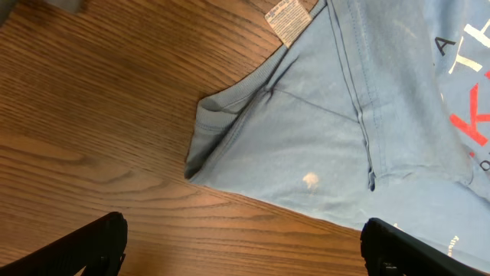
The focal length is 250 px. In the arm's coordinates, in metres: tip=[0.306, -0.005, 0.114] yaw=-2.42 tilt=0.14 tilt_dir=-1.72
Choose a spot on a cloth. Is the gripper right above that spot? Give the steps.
Cloth: pixel (342, 136)
Going straight down, the gripper lands at: (229, 128)
Offset right in the picture: about 0.099 m
Offset up in the picture: about -0.010 m
Picture right, in the arm's axes = (cos(yaw), sin(yaw)) = (cos(-2.42), sin(-2.42)) = (-0.751, -0.661)
Picture up, in the arm's axes = (-sin(yaw), cos(yaw)) = (0.661, -0.751)
Move = offset right * picture right + offset up * picture up = 0.099 * (-0.751, -0.661) + (-0.010) * (0.661, -0.751) = (-0.081, -0.058) m
Goal = tip + move = (0.306, -0.005) + (-0.081, -0.058) = (0.225, -0.063) m
Distance to move = sqrt((-0.081)^2 + (-0.058)^2) = 0.100 m
Lined up (within 0.02 m)? 0.100 >= 0.02, so no
